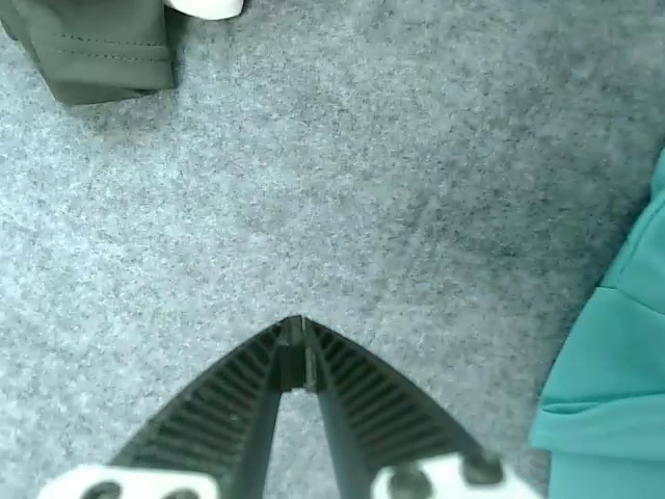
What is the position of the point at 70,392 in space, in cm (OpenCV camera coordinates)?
(-12.7, 6.9, 22.9)

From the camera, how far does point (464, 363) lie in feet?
0.70

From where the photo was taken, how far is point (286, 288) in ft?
0.71

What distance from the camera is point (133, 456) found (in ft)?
0.26

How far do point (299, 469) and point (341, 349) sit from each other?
0.13 metres

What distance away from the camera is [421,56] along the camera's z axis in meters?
0.20

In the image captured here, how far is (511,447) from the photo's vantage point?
0.705 feet

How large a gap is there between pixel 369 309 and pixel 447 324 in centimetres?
3.6

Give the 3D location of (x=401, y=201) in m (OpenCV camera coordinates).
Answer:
(0.032, -0.022, 0.208)

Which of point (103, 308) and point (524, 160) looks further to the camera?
point (103, 308)

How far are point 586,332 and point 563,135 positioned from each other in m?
0.09

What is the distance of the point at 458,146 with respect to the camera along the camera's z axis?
203 millimetres

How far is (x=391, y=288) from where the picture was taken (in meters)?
0.21

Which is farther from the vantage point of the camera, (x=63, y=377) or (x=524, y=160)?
(x=63, y=377)

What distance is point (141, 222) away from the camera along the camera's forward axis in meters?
0.22

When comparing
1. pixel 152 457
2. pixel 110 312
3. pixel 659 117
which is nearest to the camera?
pixel 152 457

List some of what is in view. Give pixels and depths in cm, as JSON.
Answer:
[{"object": "dark green garment", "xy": [99, 48], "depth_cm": 18.7}]

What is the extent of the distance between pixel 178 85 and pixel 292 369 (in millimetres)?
148
